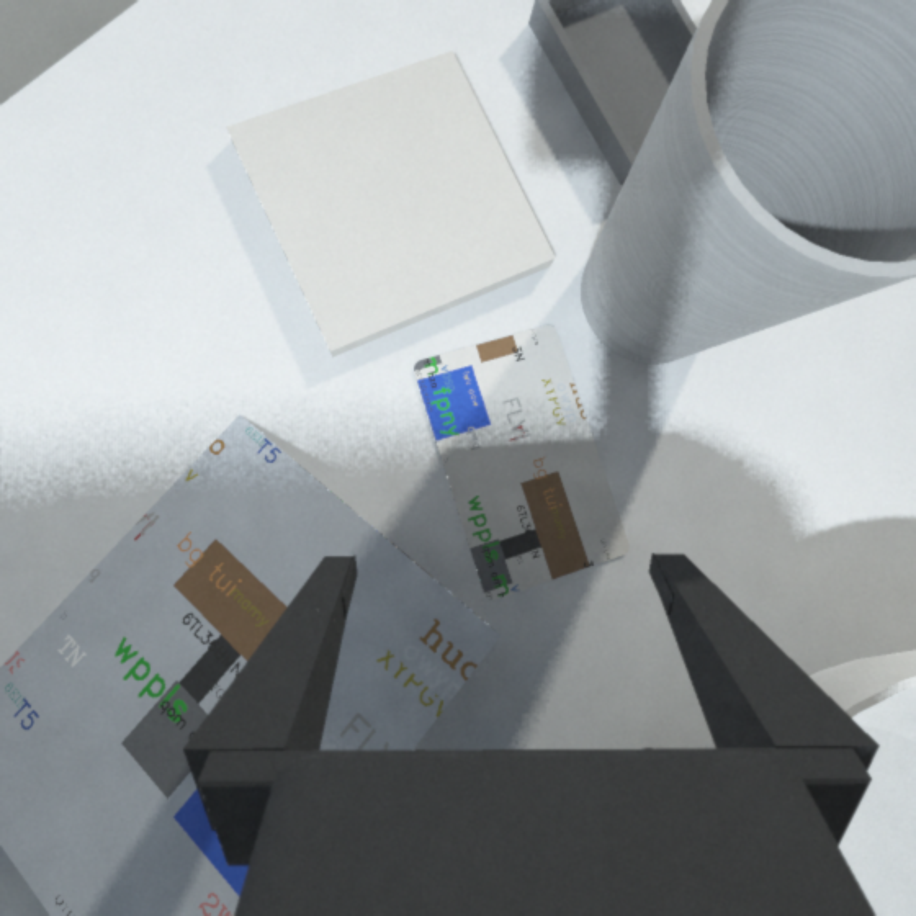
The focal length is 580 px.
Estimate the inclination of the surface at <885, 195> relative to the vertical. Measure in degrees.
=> 6
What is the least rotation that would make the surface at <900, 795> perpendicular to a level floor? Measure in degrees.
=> 90
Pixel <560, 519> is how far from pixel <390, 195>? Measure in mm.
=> 127
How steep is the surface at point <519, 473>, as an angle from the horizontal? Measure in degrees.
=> 0
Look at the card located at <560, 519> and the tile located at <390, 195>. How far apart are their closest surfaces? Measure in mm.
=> 13
